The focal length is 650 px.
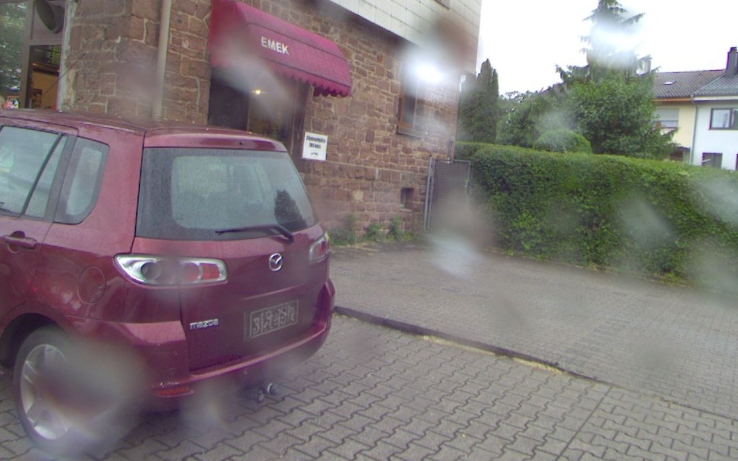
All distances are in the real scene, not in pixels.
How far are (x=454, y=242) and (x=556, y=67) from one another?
16.8 metres

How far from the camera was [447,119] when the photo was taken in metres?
14.8

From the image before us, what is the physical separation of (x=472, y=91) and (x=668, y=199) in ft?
95.2

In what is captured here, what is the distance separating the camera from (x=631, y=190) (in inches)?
464

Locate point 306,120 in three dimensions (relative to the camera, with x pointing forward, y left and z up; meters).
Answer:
(10.45, 1.00, 1.71)

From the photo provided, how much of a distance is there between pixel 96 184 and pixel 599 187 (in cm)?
1068

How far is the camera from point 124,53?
24.6 ft

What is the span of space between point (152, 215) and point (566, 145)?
14.5 meters

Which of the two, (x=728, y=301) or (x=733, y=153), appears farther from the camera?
(x=733, y=153)

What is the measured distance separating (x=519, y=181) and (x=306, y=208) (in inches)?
385

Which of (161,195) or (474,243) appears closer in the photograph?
(161,195)

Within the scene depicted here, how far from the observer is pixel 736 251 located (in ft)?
36.0

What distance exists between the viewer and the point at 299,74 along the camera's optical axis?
8833 millimetres

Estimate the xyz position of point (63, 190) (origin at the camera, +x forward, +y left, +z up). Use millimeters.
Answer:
(3138, 1439, 188)

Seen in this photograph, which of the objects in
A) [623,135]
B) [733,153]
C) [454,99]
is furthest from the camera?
[733,153]

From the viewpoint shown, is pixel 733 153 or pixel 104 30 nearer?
pixel 104 30

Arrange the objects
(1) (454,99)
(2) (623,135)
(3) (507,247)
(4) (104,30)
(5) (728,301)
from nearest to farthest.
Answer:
(4) (104,30) < (5) (728,301) < (3) (507,247) < (1) (454,99) < (2) (623,135)

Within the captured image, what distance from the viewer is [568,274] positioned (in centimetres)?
1098

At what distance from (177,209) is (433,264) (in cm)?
751

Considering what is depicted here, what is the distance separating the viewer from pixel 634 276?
11.7 metres

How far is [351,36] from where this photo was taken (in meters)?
11.2

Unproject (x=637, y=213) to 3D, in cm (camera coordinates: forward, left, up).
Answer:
(1172, -491, 29)

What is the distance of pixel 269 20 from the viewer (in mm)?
8641
